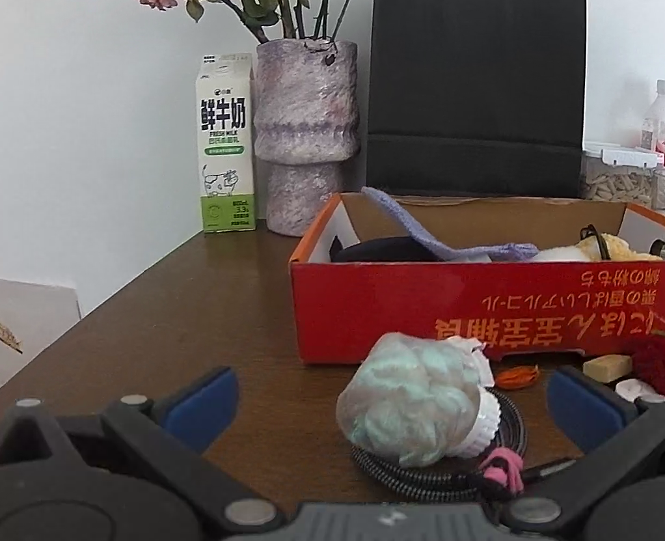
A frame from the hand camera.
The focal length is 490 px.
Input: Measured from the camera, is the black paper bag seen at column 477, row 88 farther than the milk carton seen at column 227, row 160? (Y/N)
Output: N
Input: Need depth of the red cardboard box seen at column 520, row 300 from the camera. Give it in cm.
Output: 28.1 centimetres, roughly.
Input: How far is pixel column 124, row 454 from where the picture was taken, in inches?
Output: Roughly 3.3 inches from the viewpoint.
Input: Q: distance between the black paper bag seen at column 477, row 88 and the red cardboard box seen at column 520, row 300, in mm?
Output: They're about 323 millimetres apart.
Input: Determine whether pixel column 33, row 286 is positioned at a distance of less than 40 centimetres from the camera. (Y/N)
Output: N
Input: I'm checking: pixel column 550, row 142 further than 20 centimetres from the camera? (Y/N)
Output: Y
